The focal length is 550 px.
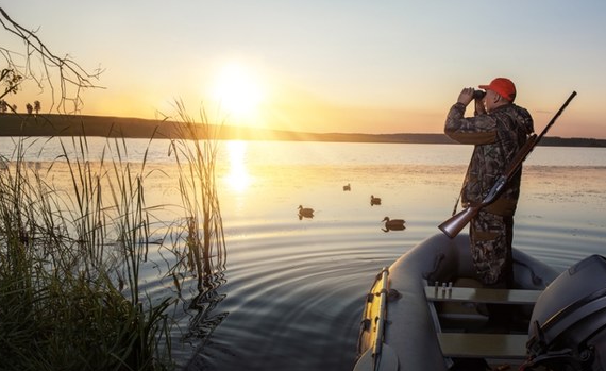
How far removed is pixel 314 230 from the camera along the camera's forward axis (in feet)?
38.1

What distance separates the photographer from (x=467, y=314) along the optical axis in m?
4.66

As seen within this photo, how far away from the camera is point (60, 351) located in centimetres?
339

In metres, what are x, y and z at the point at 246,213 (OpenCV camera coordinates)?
(-1.42, 0.69, 13.71)

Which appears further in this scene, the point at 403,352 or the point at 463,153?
the point at 463,153

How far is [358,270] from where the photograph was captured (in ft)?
27.3

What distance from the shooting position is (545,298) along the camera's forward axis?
10.1 feet

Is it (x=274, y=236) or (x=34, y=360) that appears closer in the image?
(x=34, y=360)

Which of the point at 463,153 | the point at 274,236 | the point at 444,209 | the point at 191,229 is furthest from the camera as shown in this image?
the point at 463,153

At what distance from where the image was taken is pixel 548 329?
2.84 metres

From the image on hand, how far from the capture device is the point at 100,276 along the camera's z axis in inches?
159

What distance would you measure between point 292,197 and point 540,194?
842cm

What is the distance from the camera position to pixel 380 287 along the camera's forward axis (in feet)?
15.4

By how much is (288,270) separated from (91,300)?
15.1 feet

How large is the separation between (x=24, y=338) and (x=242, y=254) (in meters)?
5.71

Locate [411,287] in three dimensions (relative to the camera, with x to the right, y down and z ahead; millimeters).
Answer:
(916, 858, 4623)

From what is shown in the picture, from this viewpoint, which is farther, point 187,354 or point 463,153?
point 463,153

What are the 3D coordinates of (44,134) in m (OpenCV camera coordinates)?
(-2.42, -0.48, 5.10)

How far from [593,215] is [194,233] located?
419 inches

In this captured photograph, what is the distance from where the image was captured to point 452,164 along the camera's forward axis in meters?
37.5

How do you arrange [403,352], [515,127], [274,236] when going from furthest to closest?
[274,236], [515,127], [403,352]

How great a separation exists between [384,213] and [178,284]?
790cm

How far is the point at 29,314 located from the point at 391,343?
2297 mm
